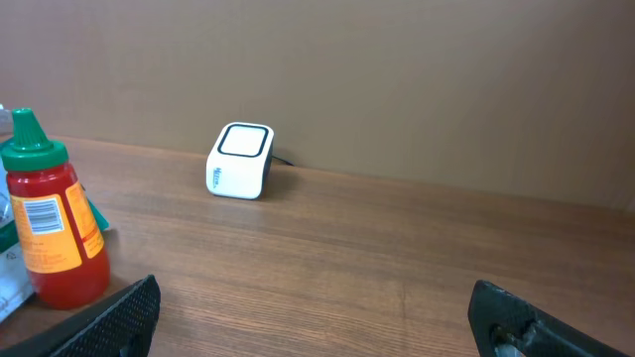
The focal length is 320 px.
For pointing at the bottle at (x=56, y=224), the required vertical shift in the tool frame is down.
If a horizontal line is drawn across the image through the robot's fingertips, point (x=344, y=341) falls below it.
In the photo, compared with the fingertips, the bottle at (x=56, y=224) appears higher.
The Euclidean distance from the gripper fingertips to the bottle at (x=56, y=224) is 26.8 centimeters.
